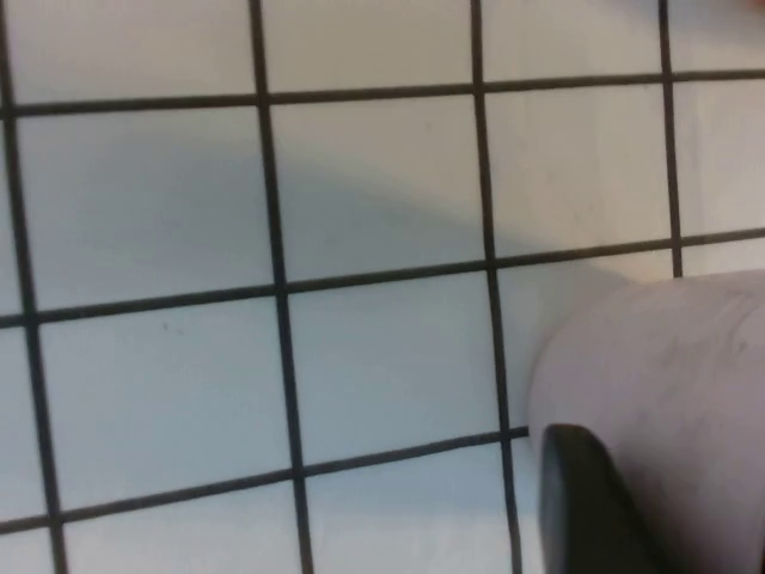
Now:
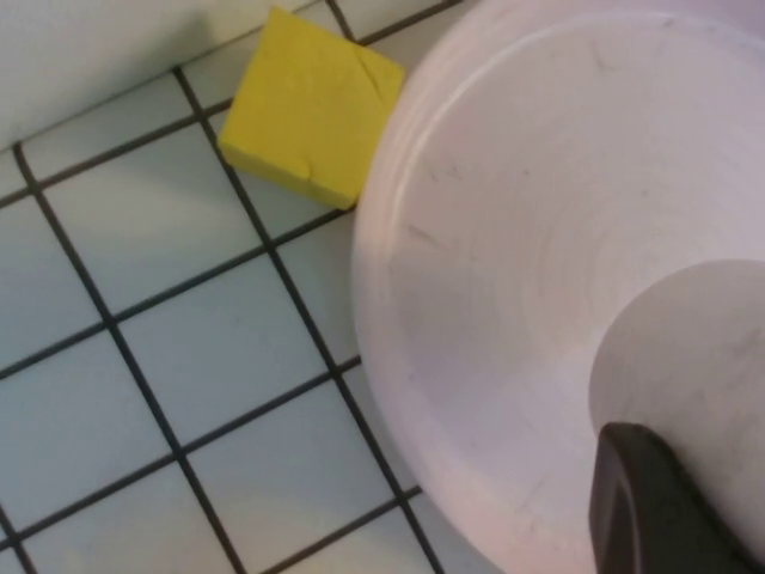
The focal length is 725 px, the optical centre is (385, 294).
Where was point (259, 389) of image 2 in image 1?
out of view
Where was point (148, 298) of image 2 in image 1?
out of view
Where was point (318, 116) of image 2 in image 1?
out of view
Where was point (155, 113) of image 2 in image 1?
out of view
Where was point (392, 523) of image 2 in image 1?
out of view
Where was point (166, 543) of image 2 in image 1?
out of view
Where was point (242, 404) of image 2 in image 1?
out of view
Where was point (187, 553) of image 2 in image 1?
out of view
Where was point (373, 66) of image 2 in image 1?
out of view
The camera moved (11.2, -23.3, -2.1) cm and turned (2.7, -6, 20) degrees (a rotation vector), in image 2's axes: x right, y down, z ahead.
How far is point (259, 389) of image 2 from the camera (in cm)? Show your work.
Match in image 1: out of view, so can't triangulate
Estimated depth ≈ 23.2 cm
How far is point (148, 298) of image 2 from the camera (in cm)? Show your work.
Match in image 1: out of view, so can't triangulate
Estimated depth ≈ 23.3 cm
